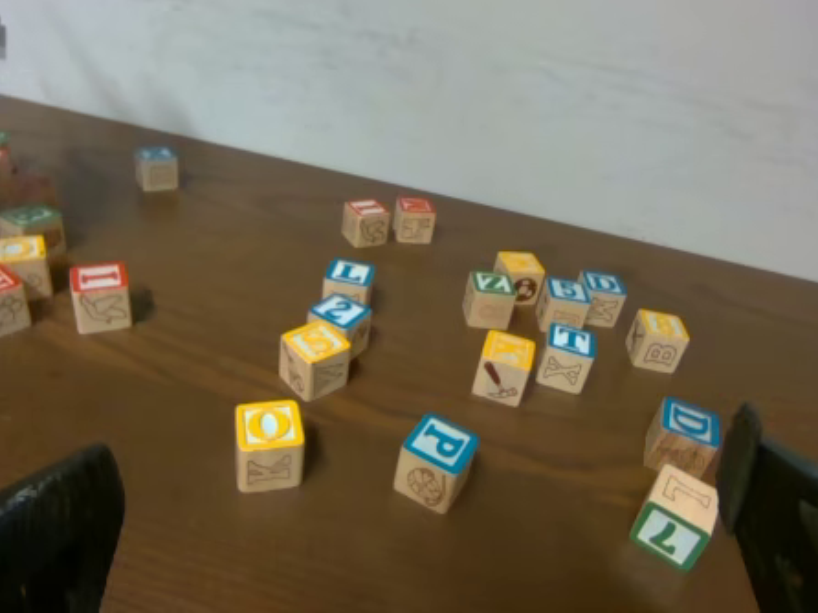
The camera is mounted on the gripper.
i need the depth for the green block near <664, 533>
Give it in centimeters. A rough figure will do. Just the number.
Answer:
28
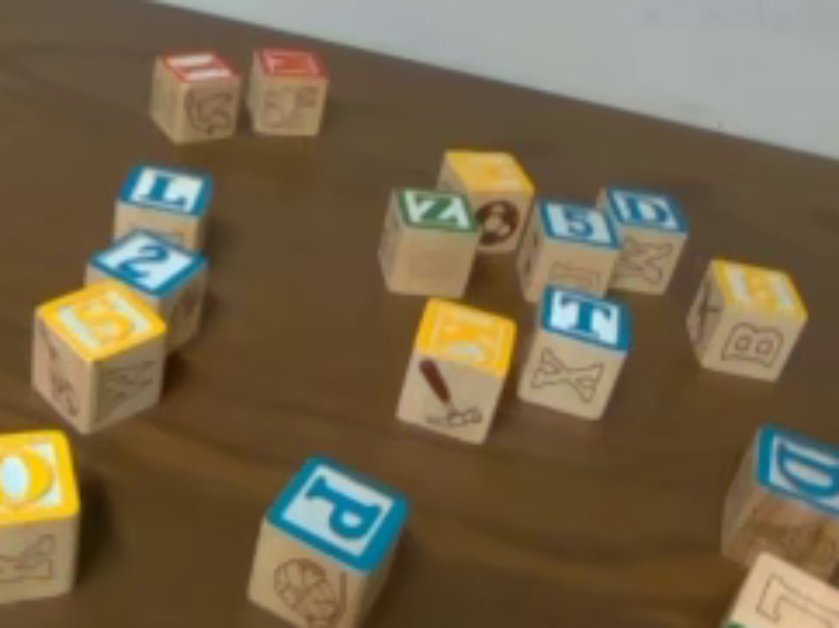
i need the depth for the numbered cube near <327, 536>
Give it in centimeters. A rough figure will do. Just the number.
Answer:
28
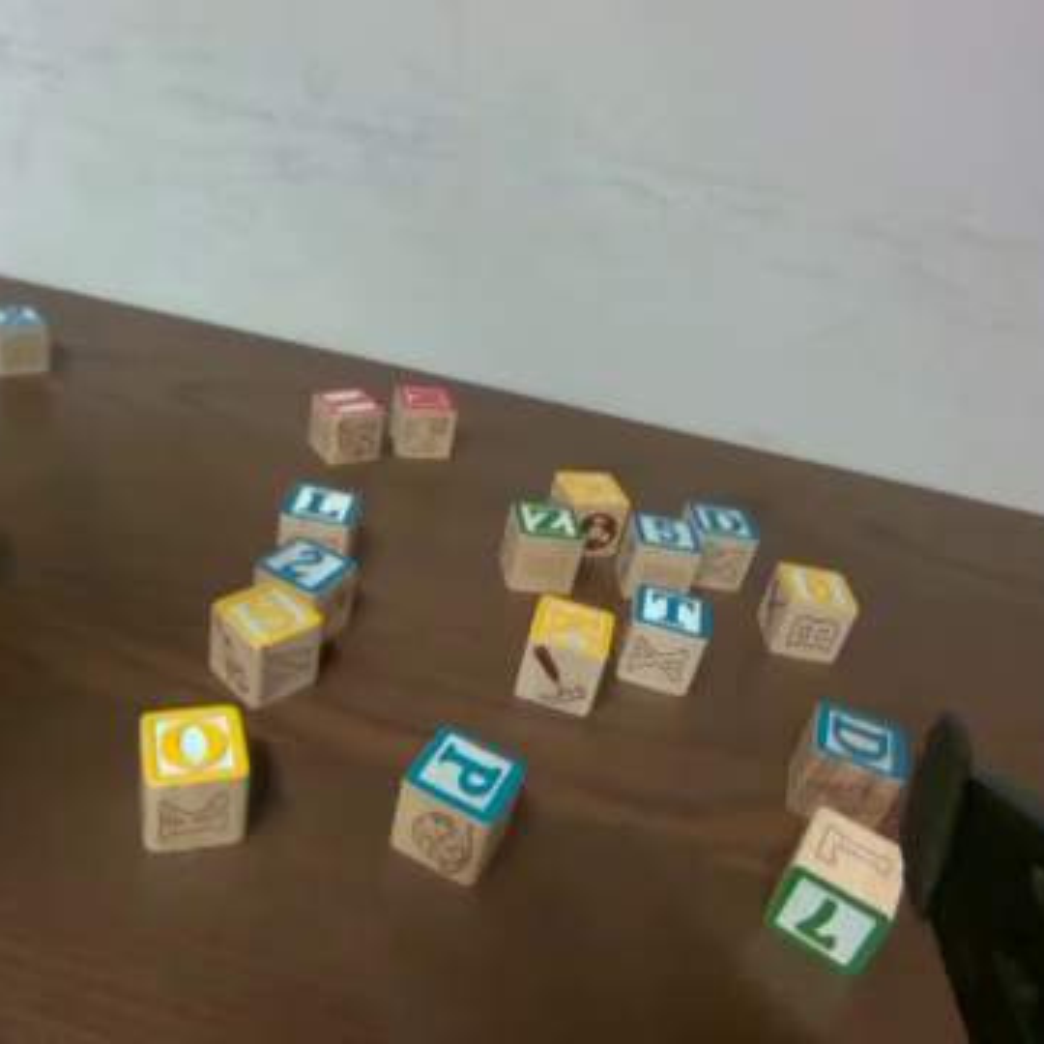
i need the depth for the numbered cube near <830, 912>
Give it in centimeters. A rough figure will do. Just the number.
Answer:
28
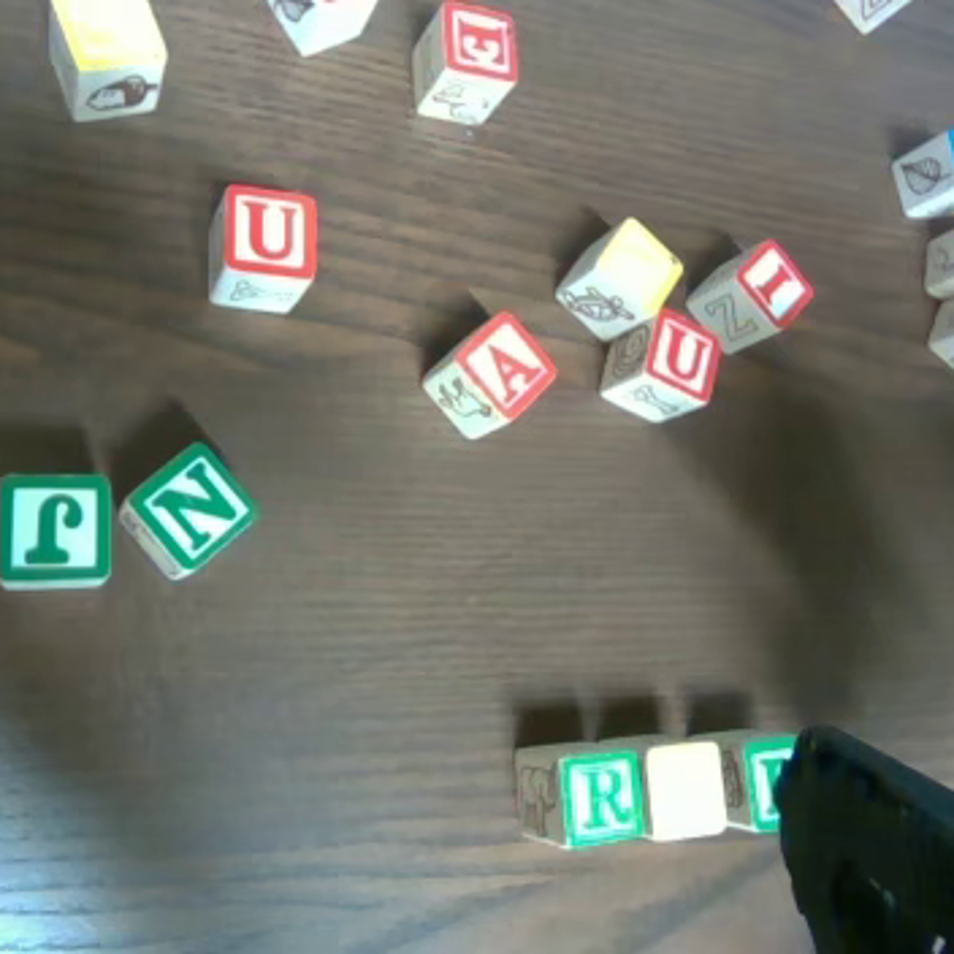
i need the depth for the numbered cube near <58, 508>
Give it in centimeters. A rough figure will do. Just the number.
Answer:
25
